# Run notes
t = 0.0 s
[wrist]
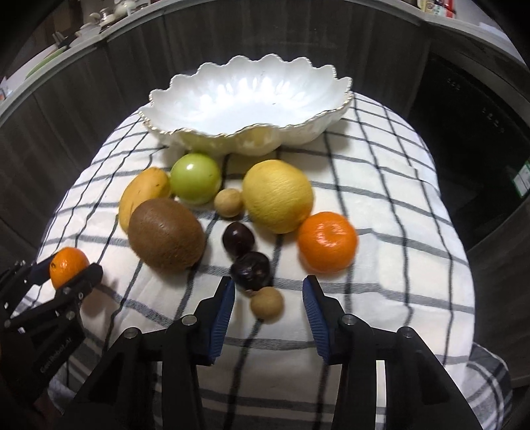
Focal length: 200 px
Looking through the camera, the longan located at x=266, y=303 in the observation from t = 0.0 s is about 12.7 cm away.
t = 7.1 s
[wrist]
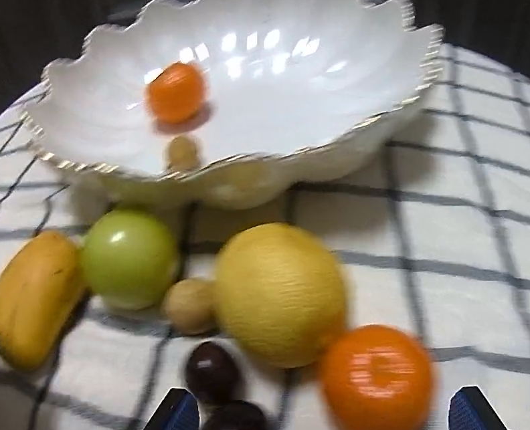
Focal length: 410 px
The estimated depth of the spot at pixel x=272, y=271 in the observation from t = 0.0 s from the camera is 15.7 cm.
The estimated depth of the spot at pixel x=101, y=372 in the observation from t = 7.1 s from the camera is 17.9 cm.
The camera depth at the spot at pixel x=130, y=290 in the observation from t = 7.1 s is 18.1 cm.
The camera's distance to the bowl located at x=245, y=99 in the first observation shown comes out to 29.7 cm.
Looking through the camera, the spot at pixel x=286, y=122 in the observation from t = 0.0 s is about 25.3 cm away.
